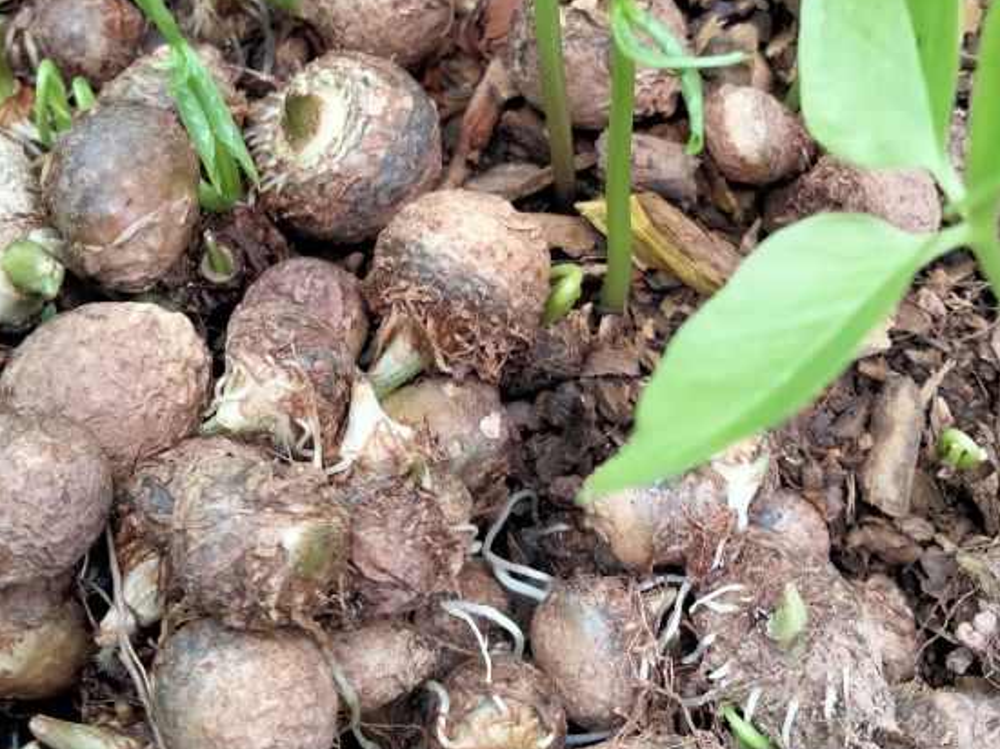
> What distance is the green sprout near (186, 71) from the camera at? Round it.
22 centimetres
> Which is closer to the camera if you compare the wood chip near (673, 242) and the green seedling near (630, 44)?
The green seedling
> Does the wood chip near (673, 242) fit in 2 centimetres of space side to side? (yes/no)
Yes
